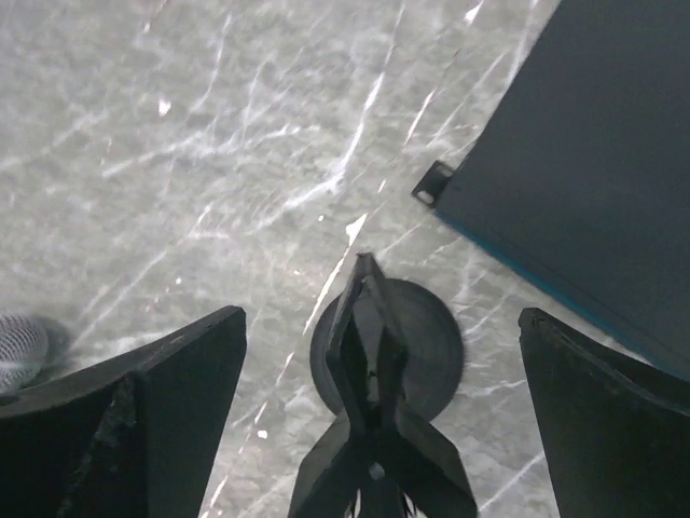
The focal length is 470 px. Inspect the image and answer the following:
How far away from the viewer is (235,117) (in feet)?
1.220

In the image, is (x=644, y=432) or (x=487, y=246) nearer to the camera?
(x=644, y=432)

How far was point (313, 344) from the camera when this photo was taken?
1.116ft

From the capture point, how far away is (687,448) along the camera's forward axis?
0.184 ft

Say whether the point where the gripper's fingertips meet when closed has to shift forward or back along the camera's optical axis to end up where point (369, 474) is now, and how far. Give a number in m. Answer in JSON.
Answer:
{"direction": "back", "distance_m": 0.031}

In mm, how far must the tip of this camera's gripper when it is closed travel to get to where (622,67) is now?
154

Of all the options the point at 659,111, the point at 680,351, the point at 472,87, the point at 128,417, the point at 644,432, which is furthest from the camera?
the point at 472,87

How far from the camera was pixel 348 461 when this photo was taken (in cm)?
11.7

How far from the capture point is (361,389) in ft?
0.377

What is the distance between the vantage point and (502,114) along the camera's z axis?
24.1 cm

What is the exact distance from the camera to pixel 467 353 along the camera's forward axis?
0.334 metres

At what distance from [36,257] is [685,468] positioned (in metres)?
0.422

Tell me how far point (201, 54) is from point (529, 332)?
13.79 inches

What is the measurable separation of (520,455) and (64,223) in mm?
379

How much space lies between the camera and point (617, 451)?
7.6cm

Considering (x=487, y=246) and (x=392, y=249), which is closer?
(x=487, y=246)

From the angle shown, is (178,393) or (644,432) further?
(178,393)

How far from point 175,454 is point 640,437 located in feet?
0.310

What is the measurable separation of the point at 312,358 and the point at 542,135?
213 millimetres

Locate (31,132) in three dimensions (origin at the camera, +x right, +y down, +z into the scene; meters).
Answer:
(-0.240, -0.098, 0.387)

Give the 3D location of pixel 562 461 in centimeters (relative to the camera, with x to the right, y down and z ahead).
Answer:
(5.1, 4.7, 10.4)

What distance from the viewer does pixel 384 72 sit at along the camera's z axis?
36.4cm

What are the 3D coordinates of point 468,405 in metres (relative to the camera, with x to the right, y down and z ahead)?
(0.090, 0.106, 0.331)

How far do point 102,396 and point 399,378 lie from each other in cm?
6.2

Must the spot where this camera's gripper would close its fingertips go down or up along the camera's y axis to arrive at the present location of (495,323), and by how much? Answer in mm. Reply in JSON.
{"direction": "down", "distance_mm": 29}

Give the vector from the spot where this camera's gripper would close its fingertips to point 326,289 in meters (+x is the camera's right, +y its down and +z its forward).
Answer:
(-0.024, 0.005, 0.201)

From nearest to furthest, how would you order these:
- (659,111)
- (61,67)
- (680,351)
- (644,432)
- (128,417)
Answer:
1. (644,432)
2. (128,417)
3. (659,111)
4. (680,351)
5. (61,67)
